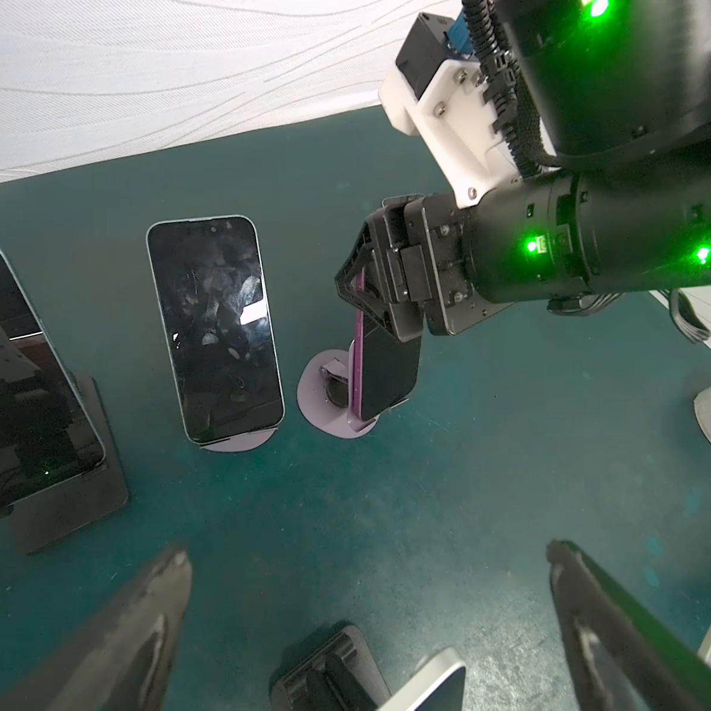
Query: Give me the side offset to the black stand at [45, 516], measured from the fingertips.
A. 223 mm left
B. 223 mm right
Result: A. 223 mm left
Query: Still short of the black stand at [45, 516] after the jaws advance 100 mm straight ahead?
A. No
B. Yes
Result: B. Yes
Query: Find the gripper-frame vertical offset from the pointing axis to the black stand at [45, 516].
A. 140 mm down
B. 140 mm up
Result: A. 140 mm down
